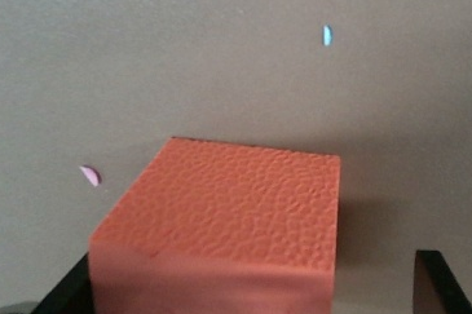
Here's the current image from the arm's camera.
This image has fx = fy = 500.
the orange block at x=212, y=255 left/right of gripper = left
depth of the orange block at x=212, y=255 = 119 mm
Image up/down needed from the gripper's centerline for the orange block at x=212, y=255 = up
